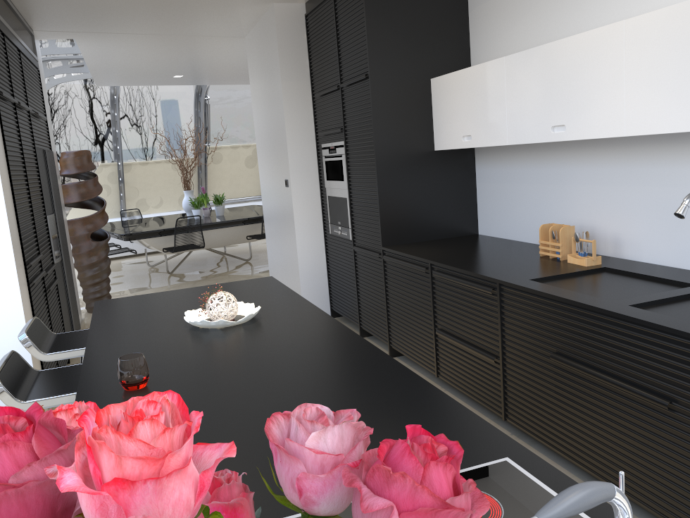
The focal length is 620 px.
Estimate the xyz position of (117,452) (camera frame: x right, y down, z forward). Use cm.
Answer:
(-8, 7, 23)

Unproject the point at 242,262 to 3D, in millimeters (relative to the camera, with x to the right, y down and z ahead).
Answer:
(-1624, 56, 9899)

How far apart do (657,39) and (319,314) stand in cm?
186

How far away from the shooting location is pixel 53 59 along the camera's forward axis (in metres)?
8.99

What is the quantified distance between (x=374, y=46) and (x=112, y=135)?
26.9ft

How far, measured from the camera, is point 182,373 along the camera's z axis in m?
2.12

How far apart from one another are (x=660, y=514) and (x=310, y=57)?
178 inches

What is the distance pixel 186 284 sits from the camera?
8.42m

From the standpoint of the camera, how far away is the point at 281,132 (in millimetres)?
5839

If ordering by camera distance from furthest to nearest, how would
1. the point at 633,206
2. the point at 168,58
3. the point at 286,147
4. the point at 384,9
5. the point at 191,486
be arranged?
the point at 168,58 > the point at 286,147 > the point at 384,9 > the point at 633,206 > the point at 191,486

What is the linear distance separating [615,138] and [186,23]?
427 cm

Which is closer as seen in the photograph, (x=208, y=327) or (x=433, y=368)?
(x=208, y=327)

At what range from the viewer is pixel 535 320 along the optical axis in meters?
2.94

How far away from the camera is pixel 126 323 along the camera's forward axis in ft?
9.46

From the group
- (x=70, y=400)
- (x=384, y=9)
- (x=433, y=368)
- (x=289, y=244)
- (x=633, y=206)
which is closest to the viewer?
(x=70, y=400)

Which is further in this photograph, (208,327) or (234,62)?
(234,62)

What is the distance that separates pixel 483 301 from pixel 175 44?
518cm

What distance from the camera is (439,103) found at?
176 inches

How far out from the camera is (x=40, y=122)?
553cm

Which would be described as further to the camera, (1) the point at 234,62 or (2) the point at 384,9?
(1) the point at 234,62

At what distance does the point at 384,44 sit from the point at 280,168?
6.54 feet

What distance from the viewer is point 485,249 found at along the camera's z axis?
412cm

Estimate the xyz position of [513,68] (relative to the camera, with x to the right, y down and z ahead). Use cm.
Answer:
(97, -110, 361)
